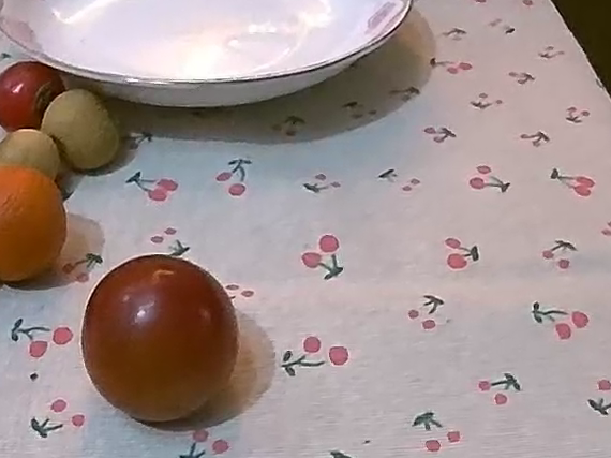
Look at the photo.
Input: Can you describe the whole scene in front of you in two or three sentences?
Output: A pale cloth printed with small pink cherries and green leaves covers the surface in front of me. A shiny, round, reddish-brown fruit sits near the front, with an orange fruit, two greenish-yellow ones and a red one along the left side. Behind them is part of a white dish with a thin dark rim.
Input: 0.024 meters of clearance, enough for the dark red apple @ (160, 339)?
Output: No
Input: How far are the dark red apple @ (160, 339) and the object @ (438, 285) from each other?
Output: Roughly 0.100 meters
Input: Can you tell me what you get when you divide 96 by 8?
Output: Dividing 96 by 8 gives 12.
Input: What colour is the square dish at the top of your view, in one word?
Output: Round
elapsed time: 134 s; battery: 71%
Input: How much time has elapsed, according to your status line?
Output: 134 seconds
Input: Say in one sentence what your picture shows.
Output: It shows several round fruits and part of a white dish on a cloth with a cherry pattern.
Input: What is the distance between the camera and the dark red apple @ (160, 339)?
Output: Roughly 0.191 meters
